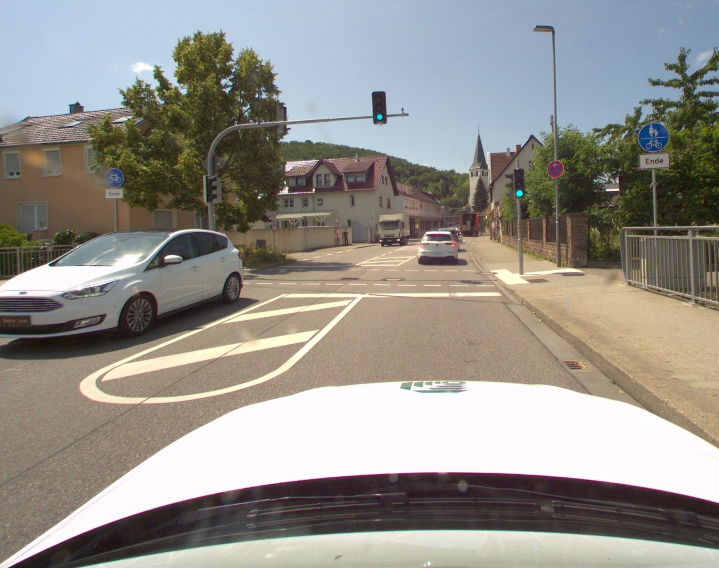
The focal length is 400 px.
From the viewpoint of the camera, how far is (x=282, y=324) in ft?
22.8

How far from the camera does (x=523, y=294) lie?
801 cm

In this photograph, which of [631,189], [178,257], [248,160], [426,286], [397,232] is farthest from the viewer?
[397,232]

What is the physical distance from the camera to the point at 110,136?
17.1m

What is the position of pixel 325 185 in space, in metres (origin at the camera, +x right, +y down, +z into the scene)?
(-4.22, -12.86, 53.42)

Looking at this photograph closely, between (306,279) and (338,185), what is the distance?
1631 inches

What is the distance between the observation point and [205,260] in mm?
8293

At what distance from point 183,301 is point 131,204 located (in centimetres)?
1462

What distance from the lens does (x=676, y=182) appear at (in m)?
10.4

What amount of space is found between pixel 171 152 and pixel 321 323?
52.8 feet

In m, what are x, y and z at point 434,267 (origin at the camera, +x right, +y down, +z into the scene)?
(3.06, -0.66, 15.80)

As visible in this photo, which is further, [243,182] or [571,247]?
[243,182]

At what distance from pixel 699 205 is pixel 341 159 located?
5024cm

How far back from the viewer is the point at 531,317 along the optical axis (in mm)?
6664

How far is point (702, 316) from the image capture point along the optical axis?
5149 mm

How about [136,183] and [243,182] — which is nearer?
[136,183]

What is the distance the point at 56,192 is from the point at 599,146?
1058 inches

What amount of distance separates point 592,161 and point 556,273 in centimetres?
586

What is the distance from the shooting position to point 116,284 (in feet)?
22.0

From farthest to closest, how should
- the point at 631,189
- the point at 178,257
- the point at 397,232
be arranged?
1. the point at 397,232
2. the point at 631,189
3. the point at 178,257

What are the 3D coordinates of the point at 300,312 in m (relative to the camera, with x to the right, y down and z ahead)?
(-1.01, 0.49, 7.84)

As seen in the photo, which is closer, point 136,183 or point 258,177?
point 136,183

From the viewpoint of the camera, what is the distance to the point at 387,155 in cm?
5414
